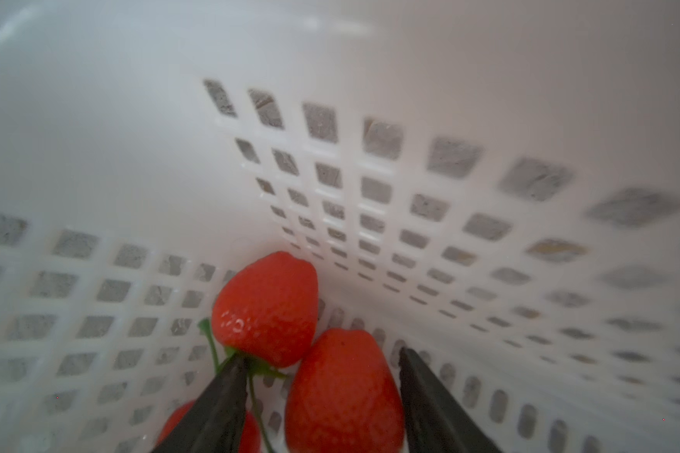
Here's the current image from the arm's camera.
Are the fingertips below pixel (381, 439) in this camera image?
no
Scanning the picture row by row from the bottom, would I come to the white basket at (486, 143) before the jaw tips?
no
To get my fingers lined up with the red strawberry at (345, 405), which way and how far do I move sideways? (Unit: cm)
right: 0.5 centimetres
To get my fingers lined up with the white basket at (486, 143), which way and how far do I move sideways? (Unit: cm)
right: 2.6 centimetres
